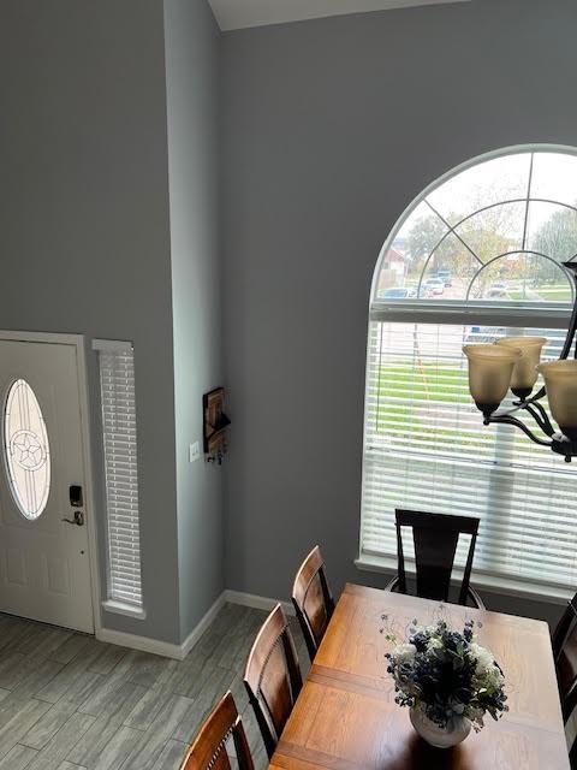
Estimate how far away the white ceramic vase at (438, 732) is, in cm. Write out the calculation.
Opposite edges: (409, 716), (471, 729)
Real size ≈ 21.3 cm
Apparent size = √((471 - 409)² + (729 - 716)²) = 63 px
Focal length ≈ 560 px
Depth = focal length · real size / apparent size = 560 · 21.3 / 63 = 189.3 cm
